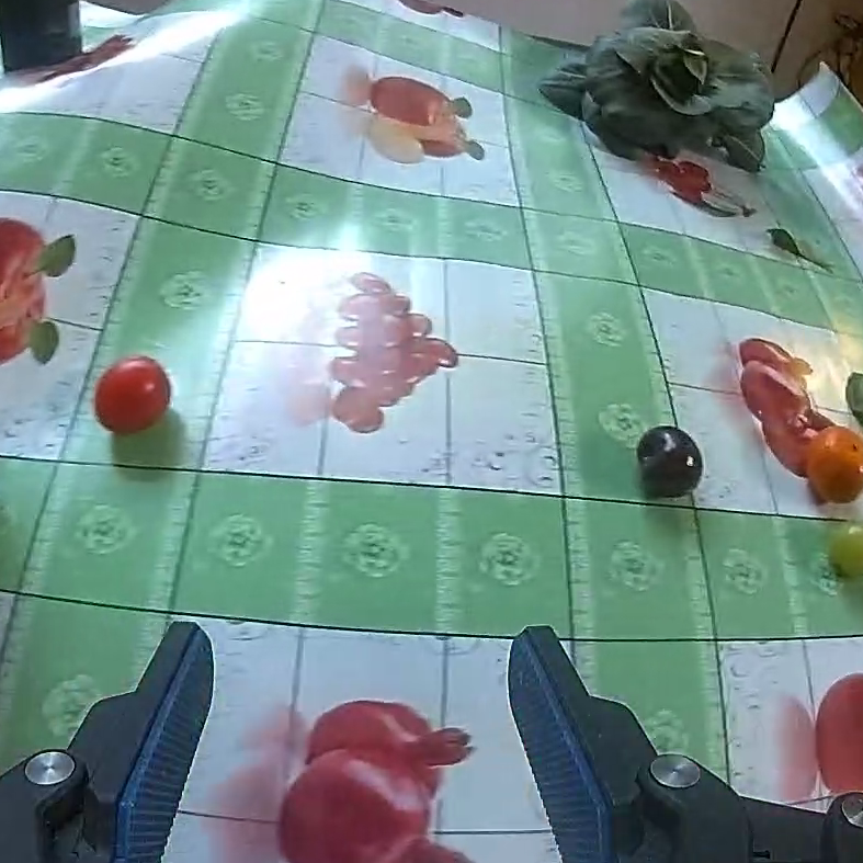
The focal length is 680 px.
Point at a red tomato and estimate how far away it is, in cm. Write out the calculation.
Position in the image: (134, 392)
Edge pixels: (115, 363), (148, 429)
Size in pixels = √((148 - 115)² + (429 - 363)²) = 74 px
Actual size ≈ 2.9 cm
Depth = focal length · actual size / size in pixels = 680 · 2.9 / 74 = 26.6 cm
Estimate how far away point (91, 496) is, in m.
0.249
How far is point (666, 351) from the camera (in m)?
0.308
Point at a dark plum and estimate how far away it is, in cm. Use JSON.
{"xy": [670, 458], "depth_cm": 24.8}
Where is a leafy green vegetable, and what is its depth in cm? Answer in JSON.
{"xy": [661, 77], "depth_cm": 37.3}
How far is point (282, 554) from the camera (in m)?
0.240
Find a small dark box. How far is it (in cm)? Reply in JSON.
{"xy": [34, 19], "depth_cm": 32.1}
